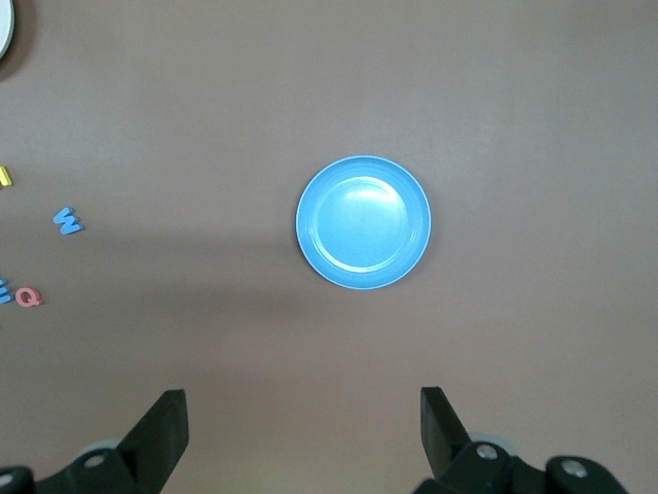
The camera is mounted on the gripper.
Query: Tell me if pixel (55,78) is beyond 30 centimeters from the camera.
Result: Yes.
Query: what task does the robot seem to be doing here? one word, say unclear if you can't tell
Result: Unclear
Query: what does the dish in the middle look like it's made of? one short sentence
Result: It looks like smooth, shiny plastic.
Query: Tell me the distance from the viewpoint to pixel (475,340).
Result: That's 62.7 centimeters.
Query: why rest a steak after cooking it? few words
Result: So it keeps its juices
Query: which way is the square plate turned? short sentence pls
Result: The plate is round, not square, so it has no obvious turn.
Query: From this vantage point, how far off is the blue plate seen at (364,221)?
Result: Depth: 60.3 centimeters.
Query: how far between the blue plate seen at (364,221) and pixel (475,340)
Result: 25.8 centimeters
